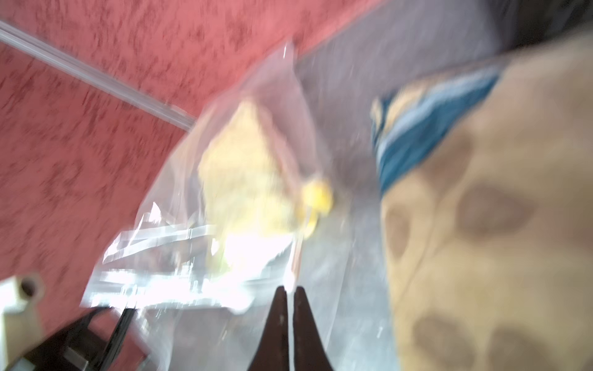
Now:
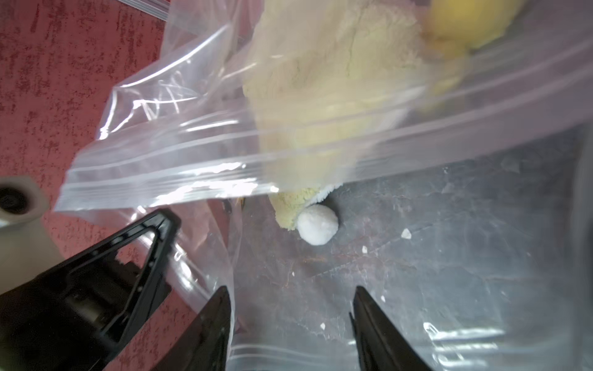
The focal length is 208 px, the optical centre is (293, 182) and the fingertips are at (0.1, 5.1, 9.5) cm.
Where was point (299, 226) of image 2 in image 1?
[232, 306]
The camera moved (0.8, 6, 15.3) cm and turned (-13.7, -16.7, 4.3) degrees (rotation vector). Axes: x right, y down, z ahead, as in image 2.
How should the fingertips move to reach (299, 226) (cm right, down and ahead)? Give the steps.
In image 1: (232, 306)
Lens distortion: small, but non-square pixels can throw off triangulation
Estimated depth ≈ 25.7 cm
Right of the camera ≈ 0.7 cm
Down from the camera ≈ 5.0 cm
Offset = (right, down, depth) - fingertips = (0.7, 5.0, 25.7) - (0.1, 5.1, 9.5) = (0.6, -0.1, 16.2) cm
Between the fingers? no
